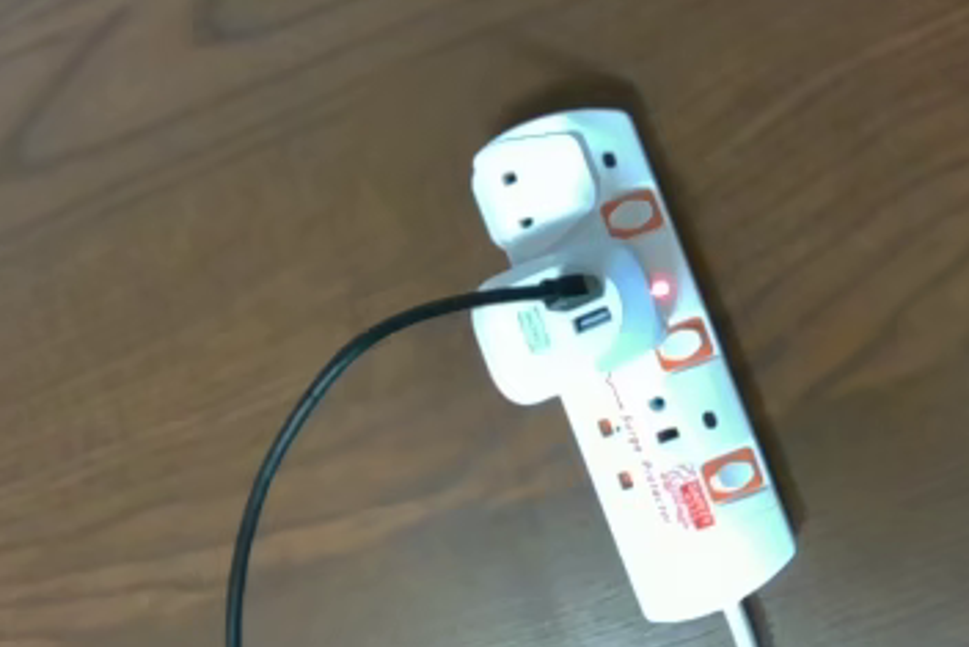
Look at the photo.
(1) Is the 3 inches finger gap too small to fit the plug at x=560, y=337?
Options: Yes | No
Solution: No
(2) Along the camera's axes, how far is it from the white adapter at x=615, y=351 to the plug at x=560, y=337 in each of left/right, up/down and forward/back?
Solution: left 0.8 inches / up 0.2 inches / forward 0.1 inches
